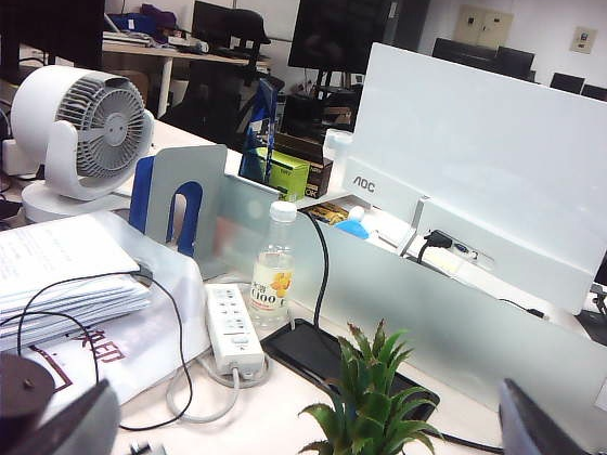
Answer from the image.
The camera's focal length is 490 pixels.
**Which vertical adjustment, up or down in the camera picture, aims the jaws straight at the pineapple crown located at column 369, row 402? Tell me briefly.**
Go down to aim at the pineapple crown located at column 369, row 402.

**In the left-right direction, how far is the pineapple crown located at column 369, row 402 from the fingers? Tell me briefly.**
Just about 1.6 centimetres right.

**After a 7 centimetres push forward along its pointing axis, is the end effector still shy of the pineapple crown located at column 369, row 402? Write 1 for yes and 0 for no.**
1

